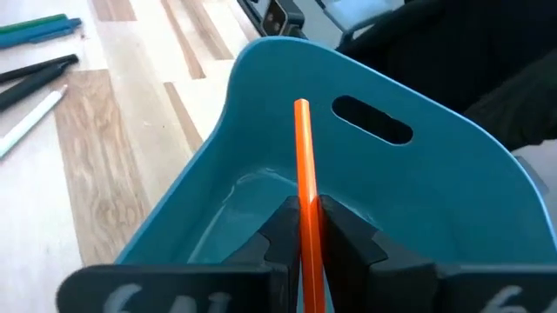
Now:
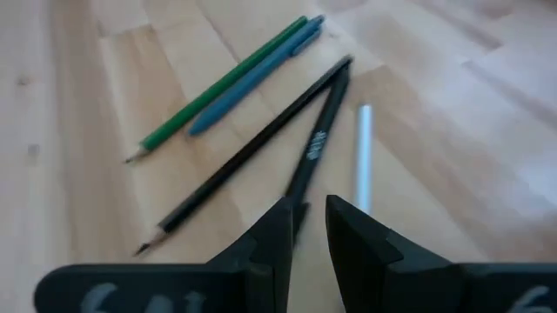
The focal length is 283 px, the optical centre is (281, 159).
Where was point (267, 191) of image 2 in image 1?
out of view
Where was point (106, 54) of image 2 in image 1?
out of view
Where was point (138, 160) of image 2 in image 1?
out of view
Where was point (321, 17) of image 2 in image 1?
[79, 20]
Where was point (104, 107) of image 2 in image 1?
out of view
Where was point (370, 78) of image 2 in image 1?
[86, 75]
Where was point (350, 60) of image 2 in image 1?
[73, 59]
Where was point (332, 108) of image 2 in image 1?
[27, 87]
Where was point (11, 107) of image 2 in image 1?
out of view
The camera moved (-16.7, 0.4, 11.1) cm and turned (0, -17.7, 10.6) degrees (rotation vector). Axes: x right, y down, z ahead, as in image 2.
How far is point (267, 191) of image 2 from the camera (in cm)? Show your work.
Same point in image 1: out of view, so can't triangulate
Depth ≈ 14.6 cm
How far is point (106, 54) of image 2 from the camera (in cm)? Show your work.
Same point in image 1: out of view, so can't triangulate
Depth ≈ 22.3 cm
